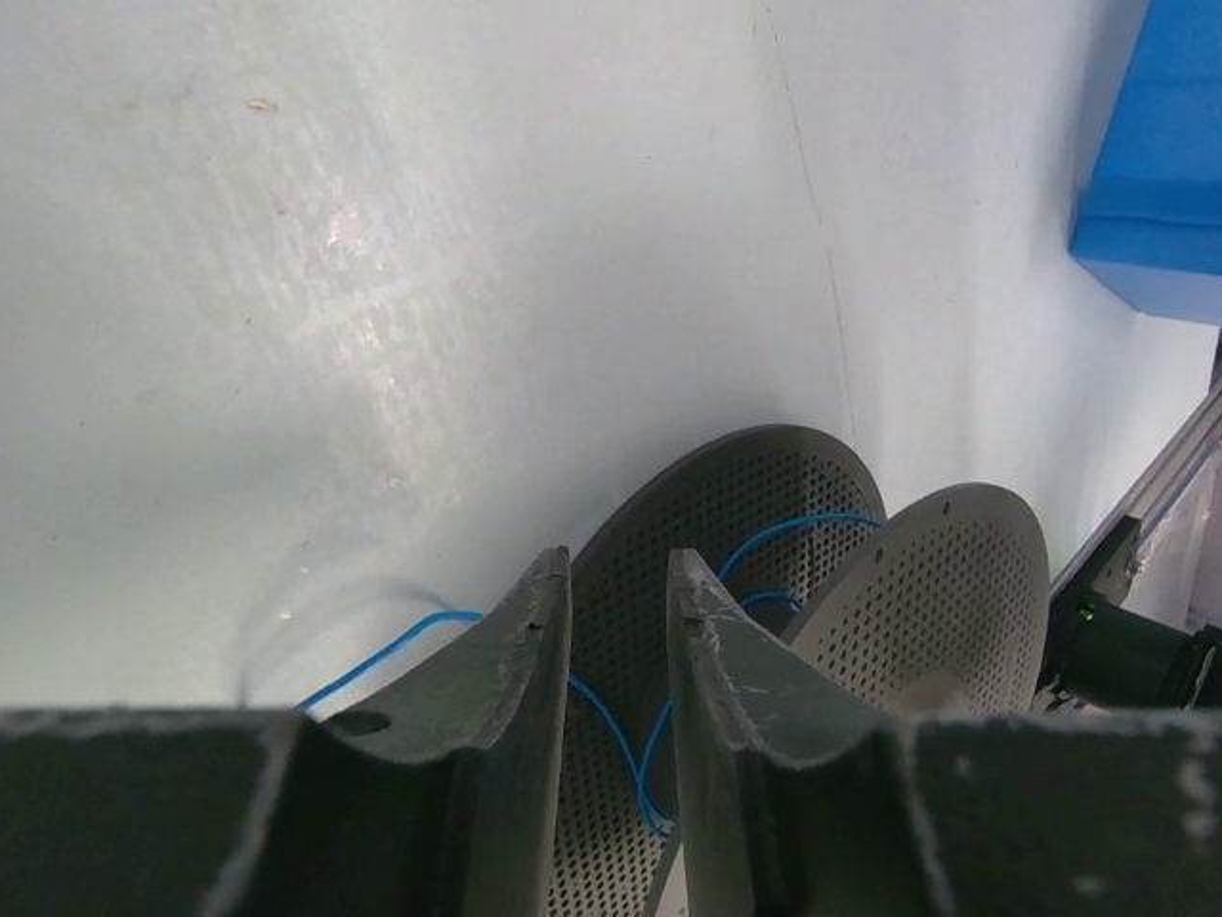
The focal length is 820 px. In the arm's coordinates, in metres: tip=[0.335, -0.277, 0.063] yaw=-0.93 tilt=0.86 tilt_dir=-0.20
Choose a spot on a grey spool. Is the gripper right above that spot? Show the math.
Grey spool: at (921, 629)
Where the gripper would land: (462, 483)
Error right in the image ≈ 0.096 m
Error up in the image ≈ -0.048 m
Image right, in the arm's axes = (cos(yaw), sin(yaw)) = (cos(-0.93), sin(-0.93)) = (0.598, -0.802)
Image up, in the arm's axes = (-sin(yaw), cos(yaw)) = (0.802, 0.598)
Move = error right × image right + error up × image up = 0.096 × (0.598, -0.802) + (-0.048) × (0.802, 0.598) = (0.019, -0.106) m
Target = tip + move = (0.335, -0.277) + (0.019, -0.106) = (0.354, -0.383) m
Length of the move = √(0.019² + (-0.106)²) = 0.108 m
Lined up (within 0.02 m)? 0.108 ≥ 0.02, so no
